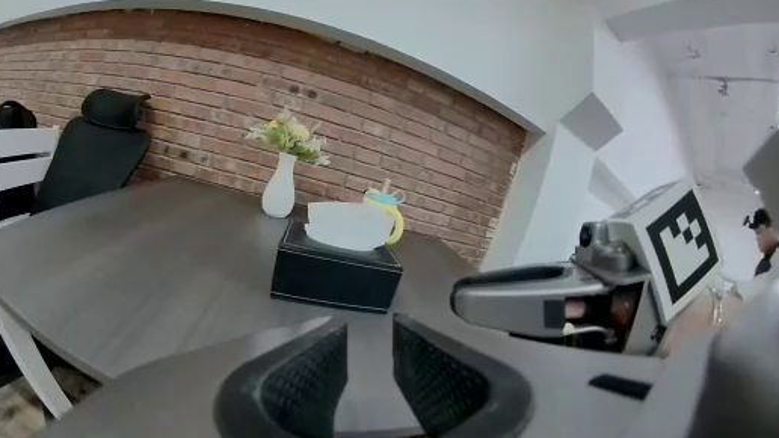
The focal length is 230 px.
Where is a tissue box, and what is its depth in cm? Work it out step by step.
Location: (317, 274)
Edges: (277, 257), (399, 280)
Size in pixels = sqrt((399 - 277)^2 + (280 - 257)^2) = 124 px
Real size: about 20.3 cm
Depth = focal length * real size / size in pixels = 230 * 20.3 / 124 = 37.7 cm
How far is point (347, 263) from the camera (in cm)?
35.4
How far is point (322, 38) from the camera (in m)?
0.78
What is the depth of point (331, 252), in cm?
35.1
